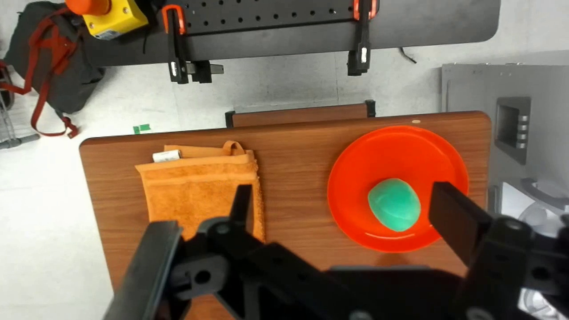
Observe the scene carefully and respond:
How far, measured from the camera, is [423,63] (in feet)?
3.76

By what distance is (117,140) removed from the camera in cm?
51.1

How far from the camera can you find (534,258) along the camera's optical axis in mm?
105

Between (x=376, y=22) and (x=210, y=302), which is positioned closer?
(x=376, y=22)

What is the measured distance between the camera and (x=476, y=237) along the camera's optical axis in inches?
4.93

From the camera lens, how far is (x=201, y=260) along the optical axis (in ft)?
0.36

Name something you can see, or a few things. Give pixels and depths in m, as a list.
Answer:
- orange folded cloth (195,186): 0.476 m
- brown wooden table (294,195): 0.485 m
- plate (364,156): 0.455 m

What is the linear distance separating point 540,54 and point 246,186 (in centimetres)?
133.8

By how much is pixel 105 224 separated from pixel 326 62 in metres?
0.91

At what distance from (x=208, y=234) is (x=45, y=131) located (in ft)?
5.46

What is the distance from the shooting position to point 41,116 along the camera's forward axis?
1400 millimetres

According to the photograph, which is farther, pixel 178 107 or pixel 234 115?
pixel 178 107

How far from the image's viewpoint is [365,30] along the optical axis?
429mm

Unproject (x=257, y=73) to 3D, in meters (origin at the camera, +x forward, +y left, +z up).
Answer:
(1.229, 0.104, 0.330)

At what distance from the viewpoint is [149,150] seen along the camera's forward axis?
50.1 centimetres

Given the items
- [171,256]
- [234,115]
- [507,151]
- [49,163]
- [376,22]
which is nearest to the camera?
[171,256]

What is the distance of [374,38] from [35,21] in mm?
1198

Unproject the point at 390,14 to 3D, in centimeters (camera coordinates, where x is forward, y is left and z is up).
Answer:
(44.8, -14.4, 20.2)
